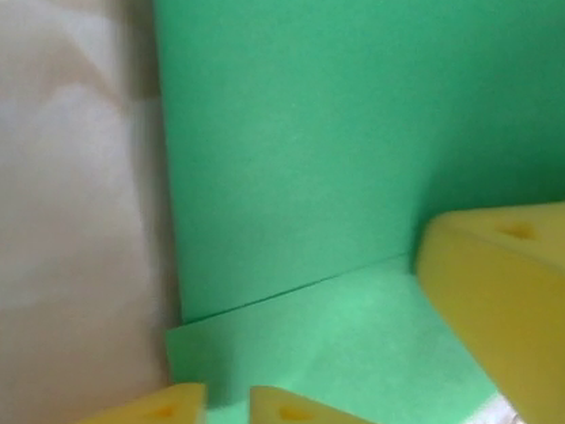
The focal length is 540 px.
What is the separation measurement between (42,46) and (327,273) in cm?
6.2

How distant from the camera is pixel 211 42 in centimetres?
6.8

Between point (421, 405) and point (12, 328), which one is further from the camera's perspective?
point (421, 405)

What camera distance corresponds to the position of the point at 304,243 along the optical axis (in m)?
0.092

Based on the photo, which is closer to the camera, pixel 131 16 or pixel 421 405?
pixel 131 16

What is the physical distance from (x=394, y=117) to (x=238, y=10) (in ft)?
0.121

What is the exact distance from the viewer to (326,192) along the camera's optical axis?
91 mm

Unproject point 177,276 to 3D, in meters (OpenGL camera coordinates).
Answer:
(-0.017, -0.010, -0.085)

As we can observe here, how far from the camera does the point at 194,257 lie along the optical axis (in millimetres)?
81

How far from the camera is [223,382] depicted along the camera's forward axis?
0.309 feet

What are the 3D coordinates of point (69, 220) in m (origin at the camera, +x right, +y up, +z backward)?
(-0.029, -0.001, -0.070)

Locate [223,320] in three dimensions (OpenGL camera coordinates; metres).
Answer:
(-0.010, -0.018, -0.089)

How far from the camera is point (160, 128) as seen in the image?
2.93 inches

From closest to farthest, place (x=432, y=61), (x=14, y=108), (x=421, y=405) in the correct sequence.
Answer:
(x=14, y=108) < (x=432, y=61) < (x=421, y=405)

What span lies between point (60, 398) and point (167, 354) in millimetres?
18

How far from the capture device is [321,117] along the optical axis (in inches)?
3.31

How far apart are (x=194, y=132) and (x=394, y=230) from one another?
0.051 meters

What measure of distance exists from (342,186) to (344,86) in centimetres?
1.8

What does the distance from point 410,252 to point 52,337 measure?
7.2 cm

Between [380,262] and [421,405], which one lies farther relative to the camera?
[421,405]

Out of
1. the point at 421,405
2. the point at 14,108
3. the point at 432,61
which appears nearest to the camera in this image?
the point at 14,108

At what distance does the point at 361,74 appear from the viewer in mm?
86

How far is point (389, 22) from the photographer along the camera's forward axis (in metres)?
0.085
